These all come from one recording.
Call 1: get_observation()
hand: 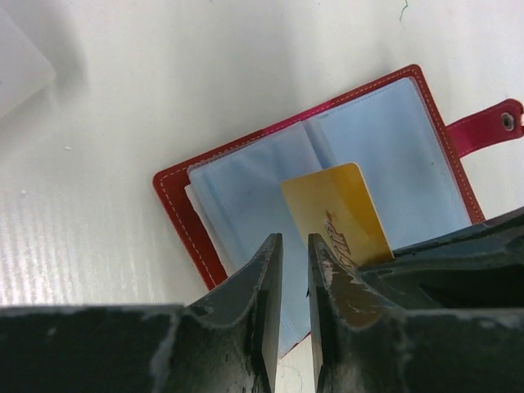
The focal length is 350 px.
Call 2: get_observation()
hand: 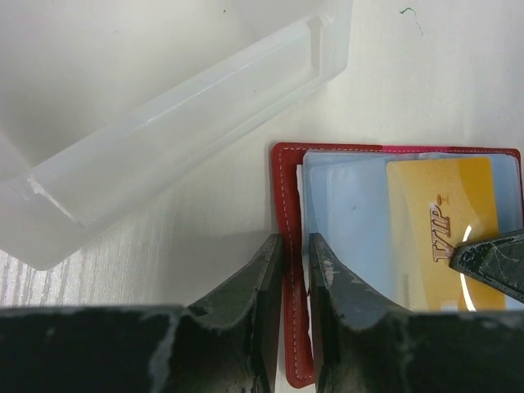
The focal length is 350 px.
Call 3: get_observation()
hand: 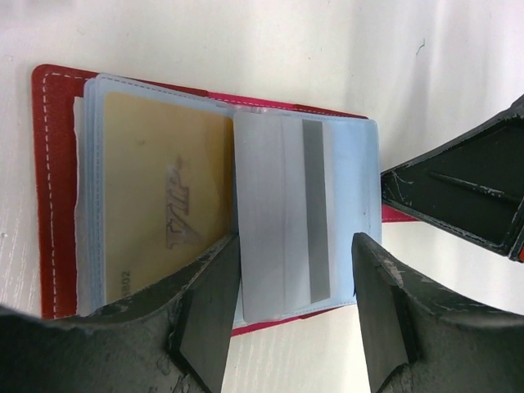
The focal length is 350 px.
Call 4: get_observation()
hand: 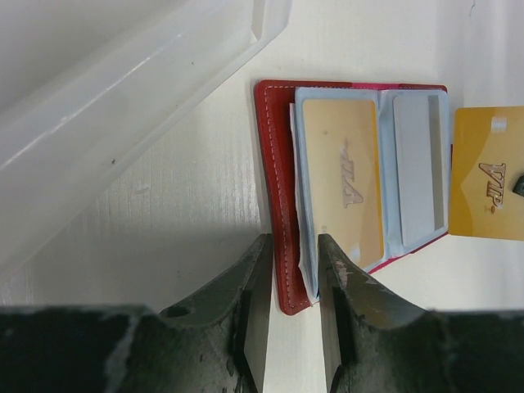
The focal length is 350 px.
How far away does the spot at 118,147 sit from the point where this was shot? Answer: 12 centimetres from the camera.
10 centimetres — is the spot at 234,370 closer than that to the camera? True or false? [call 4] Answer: True
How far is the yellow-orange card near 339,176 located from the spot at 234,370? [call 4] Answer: Approximately 11 centimetres.
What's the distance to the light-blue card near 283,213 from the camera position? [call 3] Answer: Maybe 15 centimetres.
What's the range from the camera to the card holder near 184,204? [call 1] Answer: About 16 centimetres.
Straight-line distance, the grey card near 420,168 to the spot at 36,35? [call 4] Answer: 19 centimetres
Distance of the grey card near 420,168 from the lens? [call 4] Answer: Close to 20 centimetres.
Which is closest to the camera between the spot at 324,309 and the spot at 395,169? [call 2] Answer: Going with the spot at 324,309.
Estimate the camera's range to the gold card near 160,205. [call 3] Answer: I'd say 13 centimetres.
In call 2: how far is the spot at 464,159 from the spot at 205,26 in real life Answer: Best guess: 14 centimetres.
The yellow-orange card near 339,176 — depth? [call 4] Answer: Roughly 16 centimetres.
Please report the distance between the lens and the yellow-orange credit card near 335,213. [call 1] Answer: Close to 14 centimetres.
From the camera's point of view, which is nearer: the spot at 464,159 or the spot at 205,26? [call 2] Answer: the spot at 205,26
